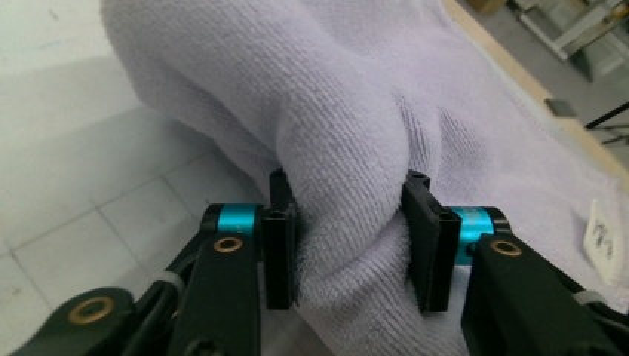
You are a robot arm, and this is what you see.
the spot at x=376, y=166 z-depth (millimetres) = 75
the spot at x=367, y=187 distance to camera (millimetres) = 74
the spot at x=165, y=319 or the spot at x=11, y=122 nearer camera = spot at x=165, y=319
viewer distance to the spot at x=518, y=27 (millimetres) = 2479
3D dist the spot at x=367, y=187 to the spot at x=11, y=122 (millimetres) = 101
